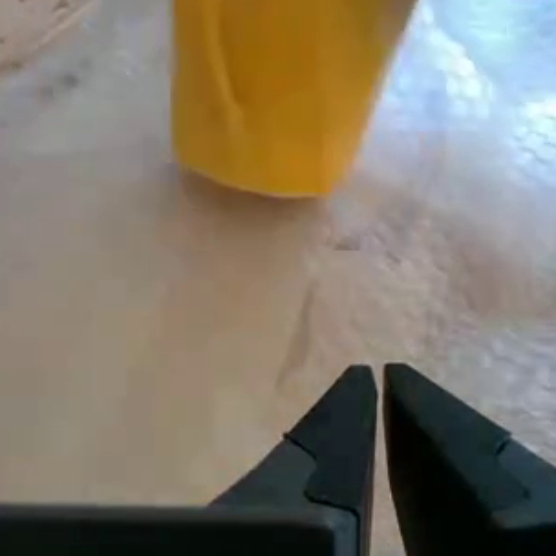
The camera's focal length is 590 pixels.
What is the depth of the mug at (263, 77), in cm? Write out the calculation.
True size ≈ 7.8 cm
Edges: (172, 77), (383, 77)
Apparent size = 383 − 172 = 211 px
Depth = focal length × true size ÷ apparent size = 590 × 7.8 ÷ 211 = 21.8 cm
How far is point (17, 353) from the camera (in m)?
0.182
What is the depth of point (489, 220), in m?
0.262
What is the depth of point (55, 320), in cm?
19.3
